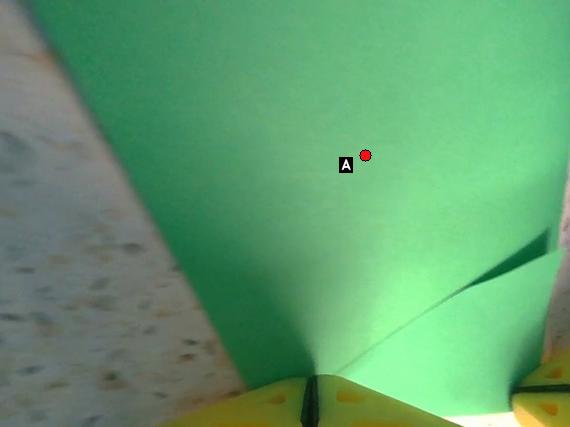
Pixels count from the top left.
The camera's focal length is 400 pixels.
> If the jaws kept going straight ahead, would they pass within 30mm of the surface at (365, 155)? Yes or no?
no
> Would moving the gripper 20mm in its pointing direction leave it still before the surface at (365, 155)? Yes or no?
no
